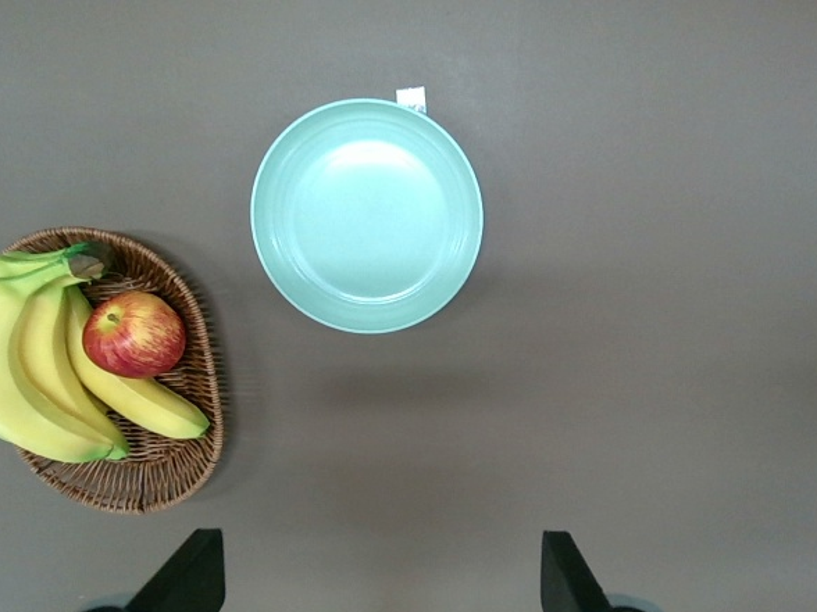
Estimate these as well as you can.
Prompt: For the apple to end up at the pale mint-green plate at <366, 200>, does it shift right or left?
(a) right (b) left
Response: (a) right

Prompt: Image-space vertical direction of the apple relative to the pale mint-green plate at <366, 200>: up or down?
(a) down (b) up
Response: (a) down

